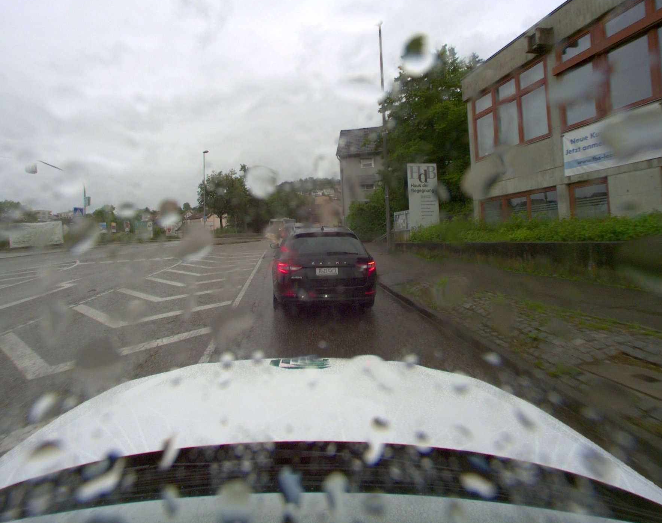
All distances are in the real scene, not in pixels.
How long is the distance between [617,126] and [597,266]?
428cm

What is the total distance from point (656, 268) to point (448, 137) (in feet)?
39.4

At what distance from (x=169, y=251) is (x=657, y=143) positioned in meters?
19.7

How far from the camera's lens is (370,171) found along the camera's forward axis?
3294 cm

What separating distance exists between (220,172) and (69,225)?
18.5 m

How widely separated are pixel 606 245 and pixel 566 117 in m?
5.29

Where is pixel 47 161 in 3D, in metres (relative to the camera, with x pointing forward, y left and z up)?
(25.88, 22.57, 7.71)

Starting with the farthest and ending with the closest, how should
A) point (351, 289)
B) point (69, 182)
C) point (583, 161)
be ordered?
1. point (69, 182)
2. point (583, 161)
3. point (351, 289)

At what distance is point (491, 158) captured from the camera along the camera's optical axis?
1363cm

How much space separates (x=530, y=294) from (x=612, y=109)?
250 inches

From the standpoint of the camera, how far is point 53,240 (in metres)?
26.2

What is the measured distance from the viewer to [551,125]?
1107cm

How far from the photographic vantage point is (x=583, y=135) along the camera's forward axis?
10180 millimetres

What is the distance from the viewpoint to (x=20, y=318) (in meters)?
5.83

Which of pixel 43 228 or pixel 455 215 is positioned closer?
pixel 455 215

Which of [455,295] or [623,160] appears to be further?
[623,160]

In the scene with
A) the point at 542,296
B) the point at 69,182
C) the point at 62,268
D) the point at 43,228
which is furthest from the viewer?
the point at 69,182

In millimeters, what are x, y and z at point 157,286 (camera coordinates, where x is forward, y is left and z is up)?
(8873, 4422, -632)

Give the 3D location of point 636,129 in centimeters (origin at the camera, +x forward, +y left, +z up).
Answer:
(895, -702, 307)

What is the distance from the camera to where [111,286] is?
344 inches

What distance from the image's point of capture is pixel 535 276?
840 centimetres

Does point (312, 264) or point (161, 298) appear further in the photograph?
point (161, 298)

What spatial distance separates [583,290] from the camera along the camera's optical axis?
6657 mm
